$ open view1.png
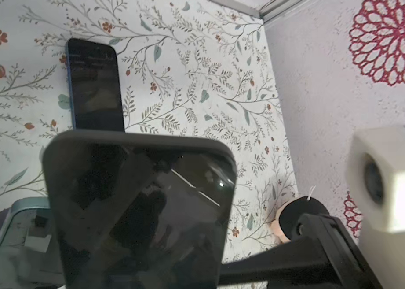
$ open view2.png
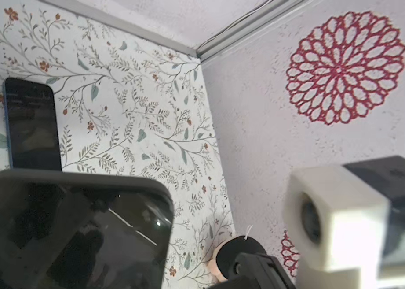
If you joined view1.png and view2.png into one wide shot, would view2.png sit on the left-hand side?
No

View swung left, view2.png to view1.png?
Yes

